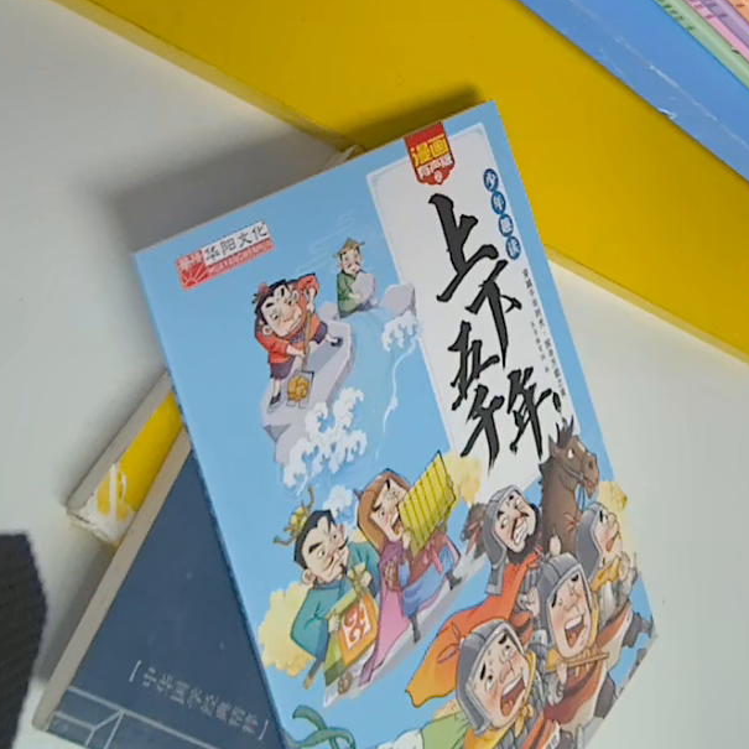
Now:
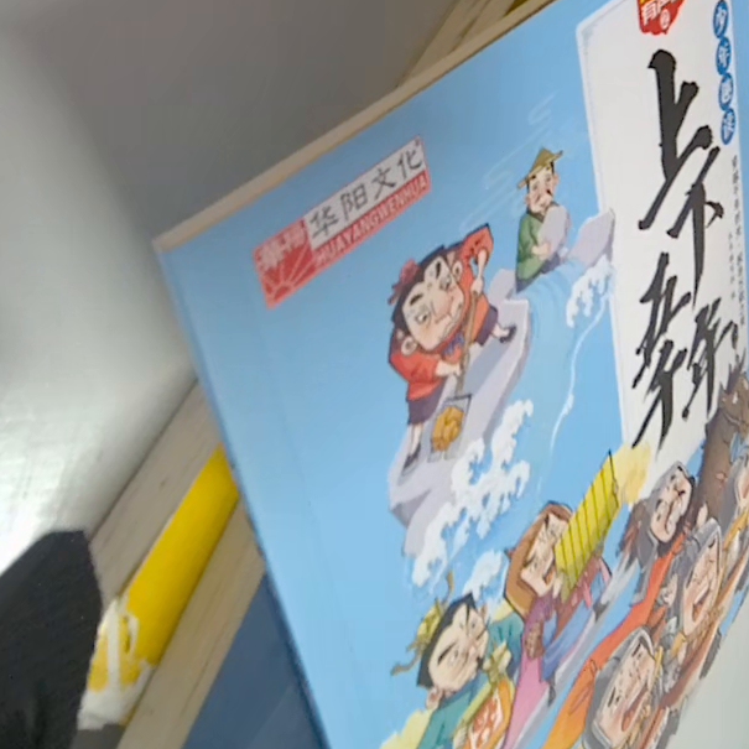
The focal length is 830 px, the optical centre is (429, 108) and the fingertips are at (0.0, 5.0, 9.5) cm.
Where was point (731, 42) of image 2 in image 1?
[504, 195]
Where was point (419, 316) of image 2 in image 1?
[272, 315]
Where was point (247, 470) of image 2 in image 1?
[175, 376]
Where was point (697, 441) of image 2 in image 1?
[532, 476]
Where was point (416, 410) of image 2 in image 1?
[275, 370]
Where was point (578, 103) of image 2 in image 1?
[373, 216]
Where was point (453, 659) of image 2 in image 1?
[321, 555]
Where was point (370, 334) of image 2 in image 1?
[243, 319]
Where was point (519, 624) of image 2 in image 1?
[374, 555]
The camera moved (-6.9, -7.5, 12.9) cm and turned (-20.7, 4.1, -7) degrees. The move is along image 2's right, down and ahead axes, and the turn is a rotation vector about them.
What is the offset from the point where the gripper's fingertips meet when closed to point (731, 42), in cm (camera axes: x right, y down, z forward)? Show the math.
Same point in image 1: (504, 195)
Lens distortion: small
Corrected for the turn = (504, 195) rotated by (20.7, -4.1, 7) degrees = (452, -104)
Shift in x = 452 - 731 = -279 px
Pixels from centre = 452 - 429 = 23 px
Depth = (focal length * move right - pixels from centre * move ahead) / shift = (830 * (-6.9) - 23 * 12.9) / (-279) = (-5727 - 296.7) / (-279) = -6023.7 / (-279) = 21.6 cm
Right of the camera = (x - centre x) * depth / focal length = (731 - 429) * 21.6 / 830 = 7.9 cm
Down from the camera = (y - centre y) * depth / focal length = (42 - 108) * 21.6 / 830 = -1.7 cm
Offset = (right, down, depth) - fingertips = (7.9, -1.7, 21.6) - (0.0, 5.0, 9.5) = (7.9, -6.7, 12.1) cm
Between the fingers? no
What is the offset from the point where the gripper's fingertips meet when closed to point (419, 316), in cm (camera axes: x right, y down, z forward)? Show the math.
Same point in image 1: (272, 315)
Lens distortion: small
Corrected for the turn = (272, 315) rotated by (20.7, -4.1, 7) degrees = (207, -12)
Shift in y = -12 - 316 = -328 px
Pixels from centre = -12 - 108 = -120 px
Depth = (focal length * move down - pixels from centre * move ahead) / shift = (830 * (-7.5) - (-120) * 12.9) / (-328) = (-6225 - (-1548)) / (-328) = -4677 / (-328) = 14.3 cm
Right of the camera ~ -0.2 cm
Down from the camera ~ 3.3 cm
Offset = (right, down, depth) - fingertips = (-0.2, 3.3, 14.3) - (0.0, 5.0, 9.5) = (-0.2, -1.7, 4.8) cm
Between the fingers? no
